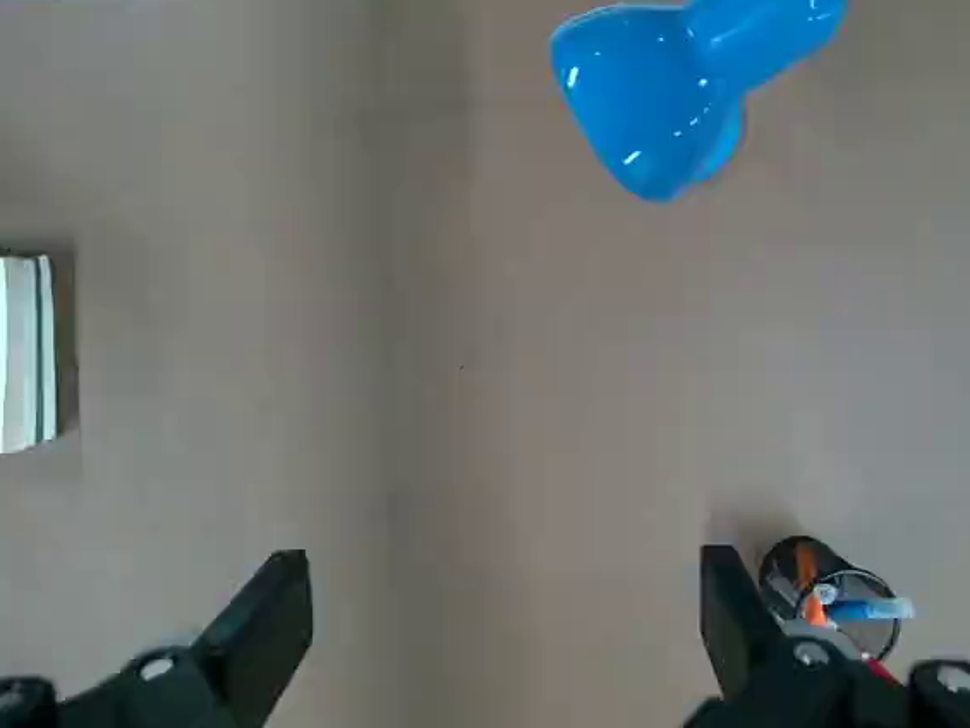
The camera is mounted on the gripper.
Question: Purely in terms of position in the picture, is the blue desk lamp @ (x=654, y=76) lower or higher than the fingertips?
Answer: Higher.

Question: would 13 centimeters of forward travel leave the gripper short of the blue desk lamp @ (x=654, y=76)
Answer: Yes.

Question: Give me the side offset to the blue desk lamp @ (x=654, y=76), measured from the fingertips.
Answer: Right 60 millimeters.

